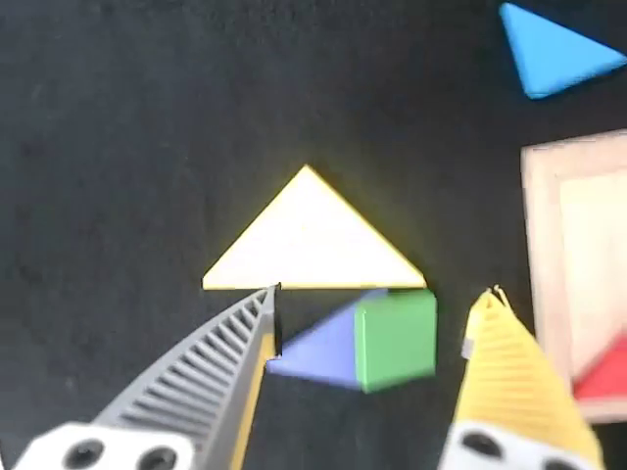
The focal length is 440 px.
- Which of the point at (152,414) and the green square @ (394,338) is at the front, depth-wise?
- The point at (152,414).
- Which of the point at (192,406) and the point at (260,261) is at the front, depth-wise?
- The point at (192,406).
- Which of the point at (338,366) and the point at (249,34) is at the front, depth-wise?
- The point at (249,34).
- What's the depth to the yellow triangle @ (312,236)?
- Approximately 181 mm.
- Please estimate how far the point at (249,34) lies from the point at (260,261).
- Approximately 87 mm.
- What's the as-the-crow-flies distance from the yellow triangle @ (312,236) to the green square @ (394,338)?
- Approximately 53 mm.
